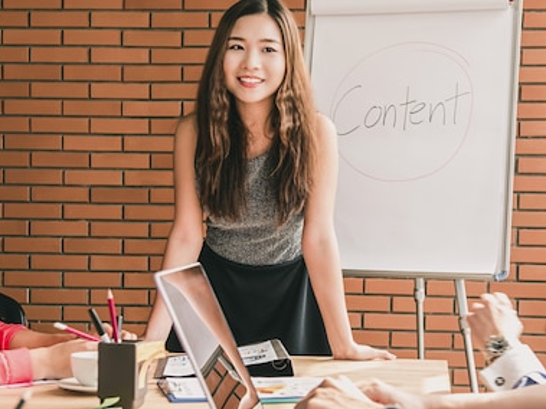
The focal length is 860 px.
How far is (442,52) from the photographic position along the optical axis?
2858mm

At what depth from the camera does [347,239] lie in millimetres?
2867

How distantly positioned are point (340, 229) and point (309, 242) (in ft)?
2.12

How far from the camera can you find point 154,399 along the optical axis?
1.57 meters

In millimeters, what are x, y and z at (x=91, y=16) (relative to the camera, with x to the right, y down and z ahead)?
(-767, -794, 3702)

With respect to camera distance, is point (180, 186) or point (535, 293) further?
point (535, 293)

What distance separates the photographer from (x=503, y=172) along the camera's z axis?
109 inches

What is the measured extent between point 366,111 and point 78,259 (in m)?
1.52

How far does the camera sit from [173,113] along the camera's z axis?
3697 mm

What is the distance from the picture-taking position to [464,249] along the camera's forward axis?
9.06 ft

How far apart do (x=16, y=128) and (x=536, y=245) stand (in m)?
2.25

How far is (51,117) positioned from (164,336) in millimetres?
1918

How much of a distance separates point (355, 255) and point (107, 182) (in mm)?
1332

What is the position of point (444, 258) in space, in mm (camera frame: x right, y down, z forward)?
(555, 175, 2775)

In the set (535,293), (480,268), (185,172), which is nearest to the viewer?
(185,172)

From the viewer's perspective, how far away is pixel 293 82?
92.7 inches

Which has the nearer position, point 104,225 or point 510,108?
point 510,108

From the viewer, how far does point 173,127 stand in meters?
3.69

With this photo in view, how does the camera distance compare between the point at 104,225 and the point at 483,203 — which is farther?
the point at 104,225

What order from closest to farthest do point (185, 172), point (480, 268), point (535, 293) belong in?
1. point (185, 172)
2. point (480, 268)
3. point (535, 293)

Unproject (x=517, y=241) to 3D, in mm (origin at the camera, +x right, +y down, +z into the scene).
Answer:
(1008, 151, 3523)

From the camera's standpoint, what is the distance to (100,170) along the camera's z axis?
3.71 metres

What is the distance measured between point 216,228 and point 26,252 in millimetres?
1592
